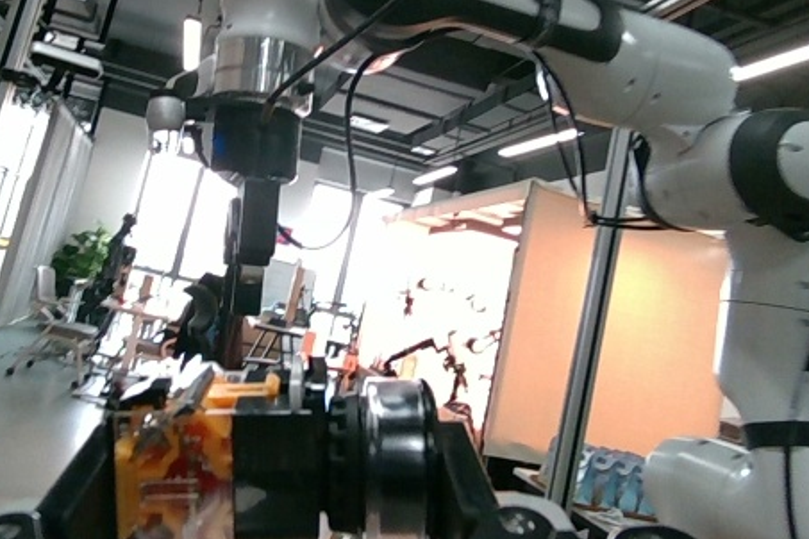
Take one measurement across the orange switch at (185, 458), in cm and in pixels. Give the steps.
Actual size ≈ 2.4 cm
Opposite edges: (116, 437), (230, 473)
Size in the image = √((230 - 116)² + (473 - 437)²) = 120 px
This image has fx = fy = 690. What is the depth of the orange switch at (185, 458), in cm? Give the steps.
Depth = focal length × actual size / size in the image = 690 × 2.4 / 120 = 13.8 cm
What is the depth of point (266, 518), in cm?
13.5
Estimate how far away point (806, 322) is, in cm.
62.2
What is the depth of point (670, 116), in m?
0.647
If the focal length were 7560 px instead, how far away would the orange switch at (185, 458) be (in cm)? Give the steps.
Depth = focal length × actual size / size in the image = 7560 × 2.4 / 120 = 151.2 cm
